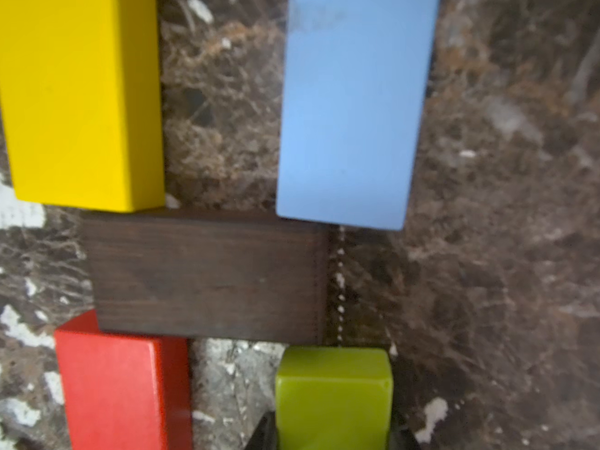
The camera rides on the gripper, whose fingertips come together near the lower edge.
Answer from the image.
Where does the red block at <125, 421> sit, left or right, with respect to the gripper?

left

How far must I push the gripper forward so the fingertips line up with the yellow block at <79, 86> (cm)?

1.2

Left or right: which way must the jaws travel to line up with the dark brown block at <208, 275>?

left

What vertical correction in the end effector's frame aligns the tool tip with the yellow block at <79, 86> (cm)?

up by 8.8

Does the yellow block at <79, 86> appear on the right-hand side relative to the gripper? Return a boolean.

false

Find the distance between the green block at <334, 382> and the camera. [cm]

7.7

